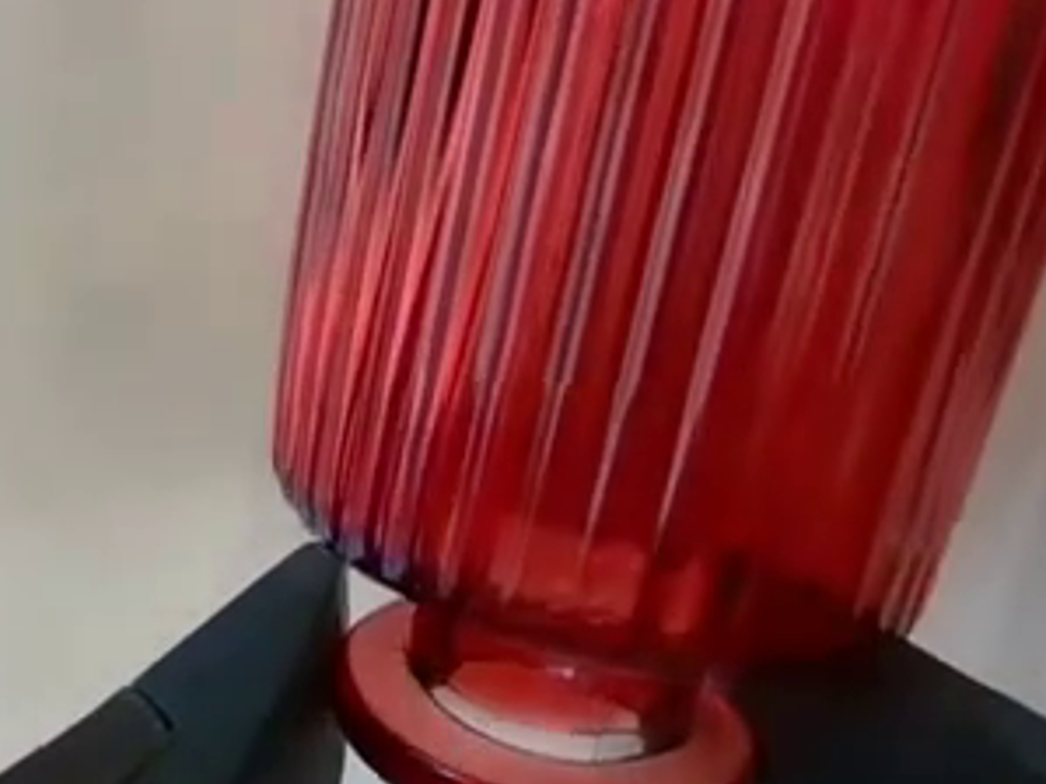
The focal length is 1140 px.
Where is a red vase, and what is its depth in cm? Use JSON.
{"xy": [718, 222], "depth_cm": 6.8}
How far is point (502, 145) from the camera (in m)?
0.071
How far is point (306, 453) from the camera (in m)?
0.084
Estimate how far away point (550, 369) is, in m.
0.072
